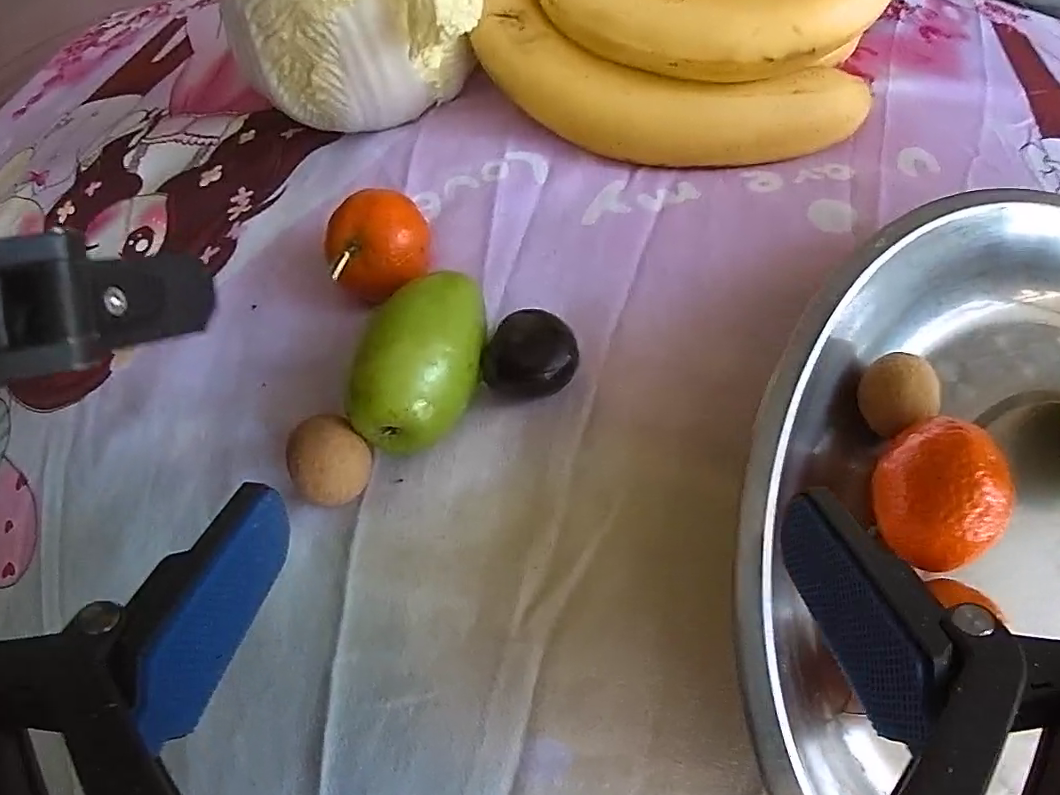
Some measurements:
1. Poking the big round shiny metal bowl at 1004,288 so it moves away from the image's vertical centre line: left or right side?
left
2. To keep a napkin apart from the big round shiny metal bowl at 1004,288, which side of the photo, right or left, should it be placed on?
left
